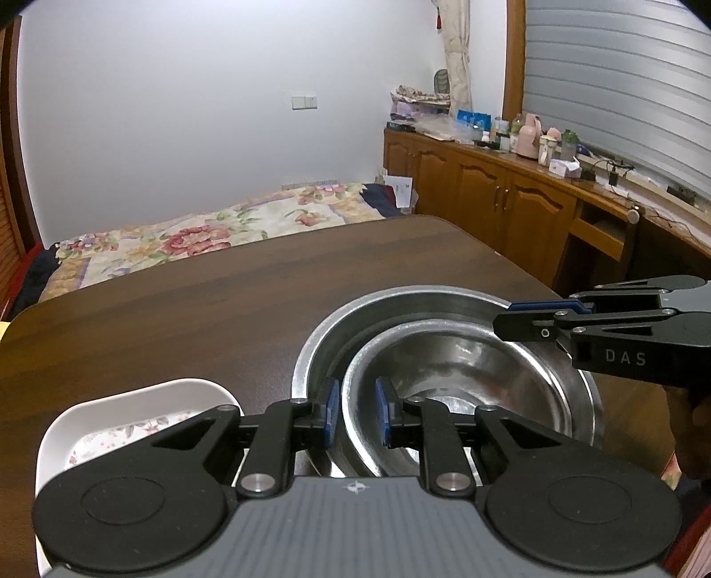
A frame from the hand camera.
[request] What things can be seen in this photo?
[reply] There are steel bowls, a white dish, a dark wooden table, floral fabric, wooden cabinets with clutter on top, a window blind and black gripper parts.
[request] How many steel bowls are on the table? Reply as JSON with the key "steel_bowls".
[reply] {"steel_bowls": 2}
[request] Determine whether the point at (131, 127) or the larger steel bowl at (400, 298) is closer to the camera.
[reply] larger steel bowl at (400, 298)
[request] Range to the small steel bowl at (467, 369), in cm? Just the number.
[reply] 21.1
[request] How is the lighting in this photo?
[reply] The room is lit by soft, fairly even light, with bright reflections on the shiny metal.
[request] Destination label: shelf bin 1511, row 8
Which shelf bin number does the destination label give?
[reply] The label gives shelf bin 1511.
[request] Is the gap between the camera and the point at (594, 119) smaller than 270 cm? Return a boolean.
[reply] true
